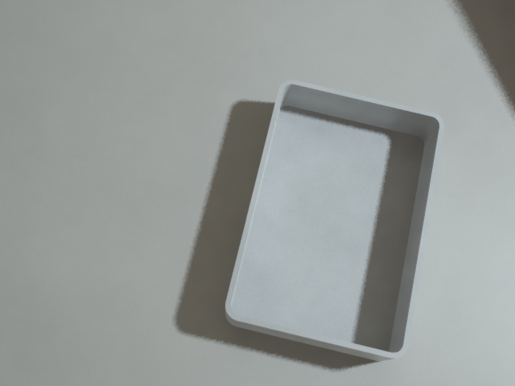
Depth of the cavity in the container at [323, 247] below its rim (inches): 1.1 in
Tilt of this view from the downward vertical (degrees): 17 deg
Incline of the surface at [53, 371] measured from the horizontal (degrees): 0 deg
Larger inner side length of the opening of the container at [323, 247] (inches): 4.8 in
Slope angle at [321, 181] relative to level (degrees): 0 deg
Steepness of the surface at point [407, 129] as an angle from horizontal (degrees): 88 deg
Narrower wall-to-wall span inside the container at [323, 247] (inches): 3.3 in
